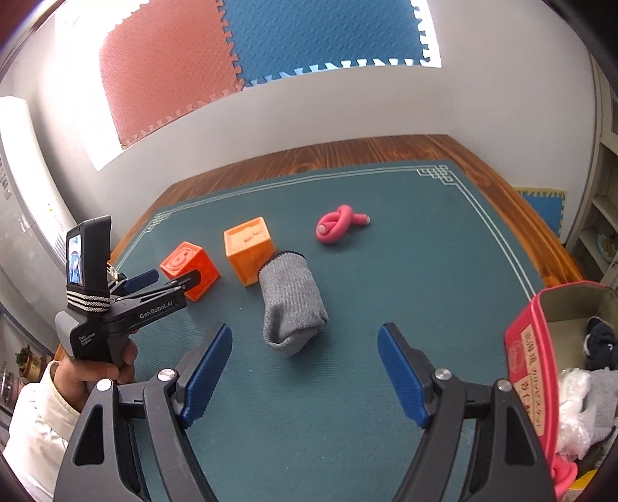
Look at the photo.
Estimate the camera's range to the grey sock at pixel (292, 303).
A. 45.8 cm
B. 19.1 cm
C. 29.6 cm
D. 70.9 cm
Answer: B
distance from camera to the surface at (329, 413)?
A. 9.4 cm
B. 5.3 cm
C. 16.7 cm
Answer: C
The surface at (209, 87) — depth?
A. 97.2 cm
B. 56.2 cm
C. 32.5 cm
D. 18.8 cm
Answer: B
At what distance from the camera does the surface at (314, 357) appear?
A. 20.9 cm
B. 10.9 cm
Answer: A
How far into the scene is the surface at (352, 345), counting from the camera?
A. 20.8 cm
B. 128.0 cm
C. 69.8 cm
D. 38.1 cm
Answer: A
Which of the surface at (263, 177) and the surface at (231, 231) is the camera farther from?
A. the surface at (263, 177)
B. the surface at (231, 231)
Answer: A
Along the viewing direction, how far away is the surface at (277, 76)?
A. 54.5 cm
B. 15.2 cm
C. 28.8 cm
Answer: A
Length of the straight line joining the grey sock at pixel (292, 303) and the surface at (209, 87)?
A. 38.3 cm
B. 75.9 cm
C. 298.2 cm
D. 150.4 cm
Answer: B
